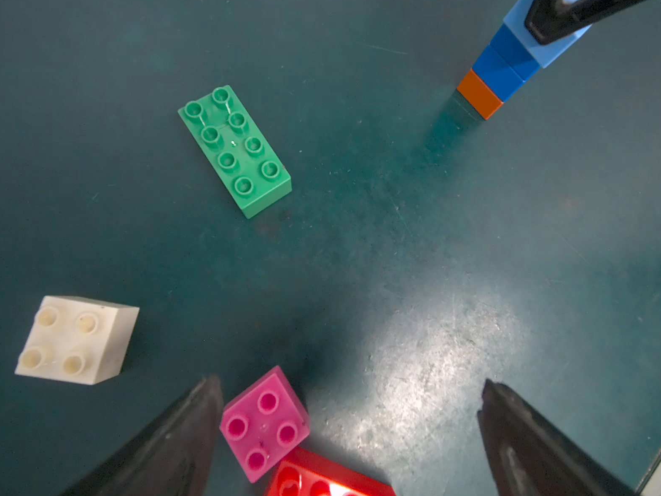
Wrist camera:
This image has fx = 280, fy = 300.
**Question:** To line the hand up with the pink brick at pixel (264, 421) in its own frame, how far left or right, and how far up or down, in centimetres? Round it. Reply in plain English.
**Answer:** Aligning the claw with the pink brick at pixel (264, 421) in the gripper's own frame takes 4 centimetres left and 4 centimetres down.

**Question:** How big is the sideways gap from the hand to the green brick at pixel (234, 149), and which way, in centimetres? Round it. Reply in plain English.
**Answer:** Compared with the fingertips, the green brick at pixel (234, 149) sits off to the side by 6 centimetres left.

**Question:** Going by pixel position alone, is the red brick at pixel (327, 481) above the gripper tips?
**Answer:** No.

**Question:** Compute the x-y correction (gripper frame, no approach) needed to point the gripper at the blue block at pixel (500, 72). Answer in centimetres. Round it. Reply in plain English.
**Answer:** In the gripper's frame, pointing the fingers straight at the blue block at pixel (500, 72) calls for a shift of 9 centimetres right and 10 centimetres up.

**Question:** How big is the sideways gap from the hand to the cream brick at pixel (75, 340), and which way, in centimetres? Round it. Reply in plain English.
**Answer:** Compared with the fingertips, the cream brick at pixel (75, 340) sits off to the side by 12 centimetres left.

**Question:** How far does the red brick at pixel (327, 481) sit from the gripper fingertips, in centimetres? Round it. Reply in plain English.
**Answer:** The distance from the fingertips to the red brick at pixel (327, 481) is 6 centimetres.

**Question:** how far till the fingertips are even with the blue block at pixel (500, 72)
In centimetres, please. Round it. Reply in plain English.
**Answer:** Measured along the approach axis, the fingertips are short of the blue block at pixel (500, 72) by 14 centimetres.

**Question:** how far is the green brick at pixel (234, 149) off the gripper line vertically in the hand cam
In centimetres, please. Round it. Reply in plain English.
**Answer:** From the hand camera's perspective, the green brick at pixel (234, 149) is offset from the gripper centerline by 6 centimetres up.

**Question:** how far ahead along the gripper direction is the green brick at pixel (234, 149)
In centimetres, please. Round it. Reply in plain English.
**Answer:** The axial distance from the jaws to the green brick at pixel (234, 149) is 10 centimetres.

